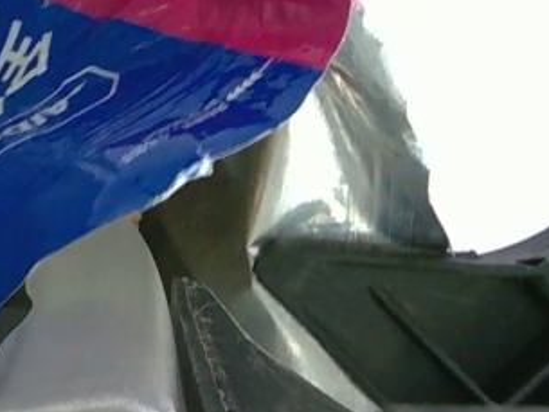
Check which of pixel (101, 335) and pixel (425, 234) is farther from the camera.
Pixel (425, 234), by depth.

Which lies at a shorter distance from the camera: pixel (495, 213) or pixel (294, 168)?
Pixel (294, 168), it seems.

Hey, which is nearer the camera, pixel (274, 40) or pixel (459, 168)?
Pixel (274, 40) is nearer.

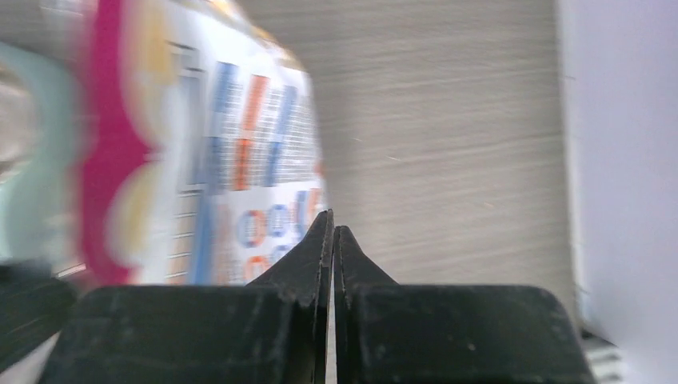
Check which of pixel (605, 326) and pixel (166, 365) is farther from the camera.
Pixel (605, 326), by depth.

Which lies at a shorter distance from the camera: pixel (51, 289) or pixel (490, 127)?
Pixel (51, 289), it seems.

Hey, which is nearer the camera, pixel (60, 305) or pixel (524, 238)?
Pixel (60, 305) is nearer.

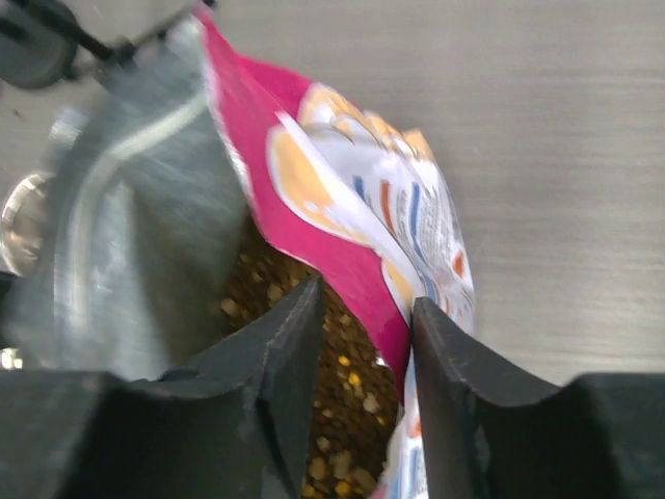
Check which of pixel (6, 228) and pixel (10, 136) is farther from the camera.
Pixel (10, 136), by depth.

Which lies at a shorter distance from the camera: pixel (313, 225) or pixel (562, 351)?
Pixel (313, 225), it seems.

